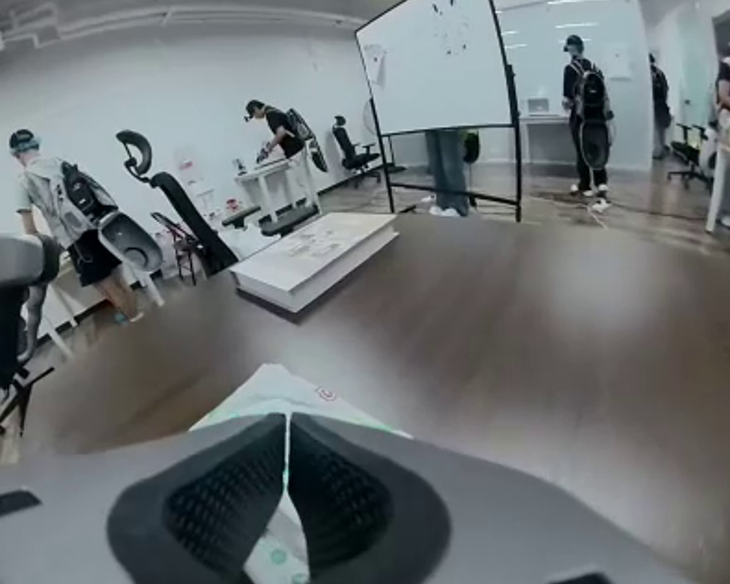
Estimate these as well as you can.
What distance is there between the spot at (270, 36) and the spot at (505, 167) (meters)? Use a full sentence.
From the spot at (270, 36) to the spot at (505, 167) it is 3.99 metres.

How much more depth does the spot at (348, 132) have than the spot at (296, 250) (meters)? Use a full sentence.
The depth of the spot at (348, 132) exceeds that of the spot at (296, 250) by 4.05 metres.

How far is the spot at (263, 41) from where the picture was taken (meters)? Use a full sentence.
Along the camera's viewing axis, the spot at (263, 41) is 2.93 metres out.

